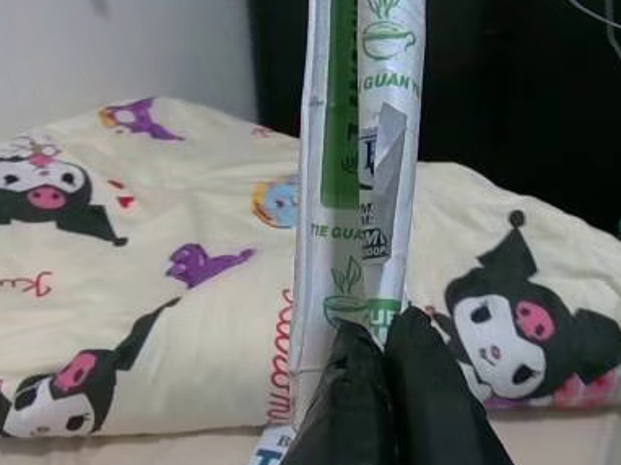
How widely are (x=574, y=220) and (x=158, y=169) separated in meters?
0.55

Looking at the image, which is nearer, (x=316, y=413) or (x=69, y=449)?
(x=316, y=413)

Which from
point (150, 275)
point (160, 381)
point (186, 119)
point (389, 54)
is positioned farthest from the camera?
point (186, 119)

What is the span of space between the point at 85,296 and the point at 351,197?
2.115ft

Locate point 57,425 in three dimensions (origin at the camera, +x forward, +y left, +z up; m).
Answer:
(0.574, 0.223, -0.171)

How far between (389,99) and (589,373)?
564mm

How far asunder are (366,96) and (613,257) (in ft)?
2.01

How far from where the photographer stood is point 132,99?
1.14 m

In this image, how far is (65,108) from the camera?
1.02 metres

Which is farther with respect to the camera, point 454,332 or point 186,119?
point 186,119

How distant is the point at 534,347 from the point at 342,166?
52.0cm

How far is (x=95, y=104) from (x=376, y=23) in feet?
3.35

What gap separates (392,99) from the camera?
0.12 metres

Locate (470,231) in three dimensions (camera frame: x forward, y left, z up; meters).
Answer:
(0.715, -0.172, 0.000)

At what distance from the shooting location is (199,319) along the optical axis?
0.60 metres

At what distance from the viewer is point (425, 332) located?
10.1 centimetres

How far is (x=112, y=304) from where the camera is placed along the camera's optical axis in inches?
27.52

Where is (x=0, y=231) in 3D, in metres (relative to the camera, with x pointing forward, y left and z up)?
(0.784, 0.366, 0.000)

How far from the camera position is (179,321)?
0.60 m

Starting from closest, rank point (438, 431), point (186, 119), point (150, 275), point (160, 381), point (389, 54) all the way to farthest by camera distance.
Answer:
1. point (438, 431)
2. point (389, 54)
3. point (160, 381)
4. point (150, 275)
5. point (186, 119)

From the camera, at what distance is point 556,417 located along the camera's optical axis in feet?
2.09

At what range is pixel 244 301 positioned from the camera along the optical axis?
0.62 meters

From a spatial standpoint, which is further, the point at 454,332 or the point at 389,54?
the point at 454,332
